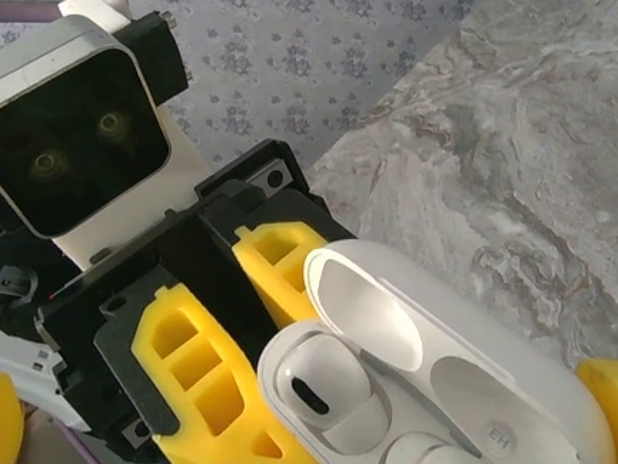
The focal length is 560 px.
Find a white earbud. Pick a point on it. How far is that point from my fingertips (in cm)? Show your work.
Where the fingertips would meet: pixel (292, 392), depth ≈ 9.3 cm
White earbud: pixel (321, 380), depth ≈ 9.9 cm
Forward = object depth - fingertip depth = 9.9 - 9.3 = 0.6 cm
Right of the fingertips ≈ 0.5 cm
Down from the fingertips ≈ 0.0 cm
Straight-line distance = √(forward² + right² + down²) = √(0.6² + 0.5² + 0.0²) = 0.8 cm
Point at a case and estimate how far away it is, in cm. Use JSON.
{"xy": [454, 374], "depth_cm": 9.0}
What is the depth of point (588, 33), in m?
0.582
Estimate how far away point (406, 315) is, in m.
0.096
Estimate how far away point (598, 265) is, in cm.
43.1
